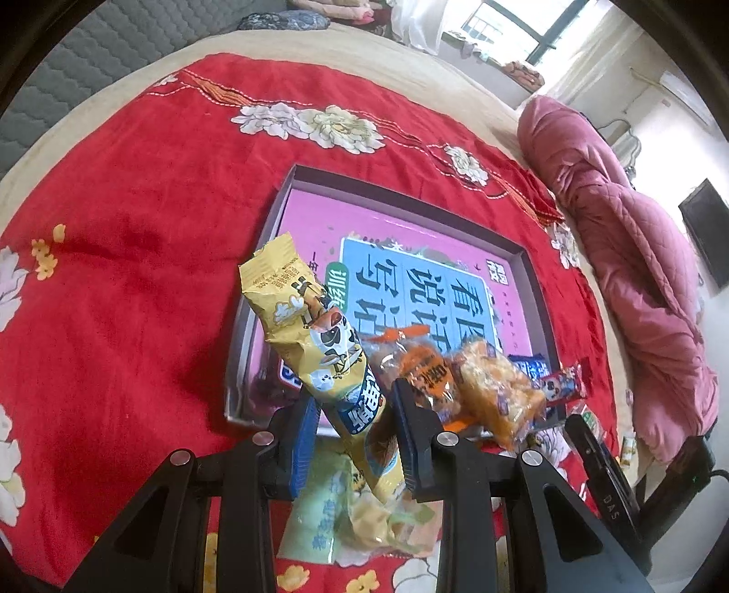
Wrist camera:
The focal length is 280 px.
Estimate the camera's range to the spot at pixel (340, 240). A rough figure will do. 24 cm.
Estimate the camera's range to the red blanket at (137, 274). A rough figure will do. 16 cm.
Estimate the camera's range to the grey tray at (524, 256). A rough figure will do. 31 cm.
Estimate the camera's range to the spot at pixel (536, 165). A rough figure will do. 60 cm.
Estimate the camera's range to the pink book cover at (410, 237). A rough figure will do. 28 cm.
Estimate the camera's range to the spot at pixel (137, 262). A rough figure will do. 16 cm.
